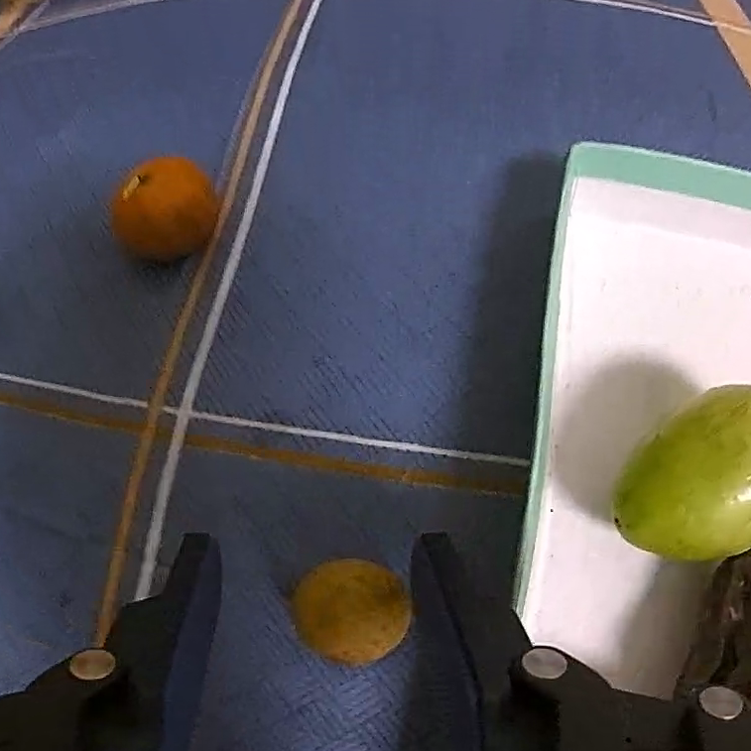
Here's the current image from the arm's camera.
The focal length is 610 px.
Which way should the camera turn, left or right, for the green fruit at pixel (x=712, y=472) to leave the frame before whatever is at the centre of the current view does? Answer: left
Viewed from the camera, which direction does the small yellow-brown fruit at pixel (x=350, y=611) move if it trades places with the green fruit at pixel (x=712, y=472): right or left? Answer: right
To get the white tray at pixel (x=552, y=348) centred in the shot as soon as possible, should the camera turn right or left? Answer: right
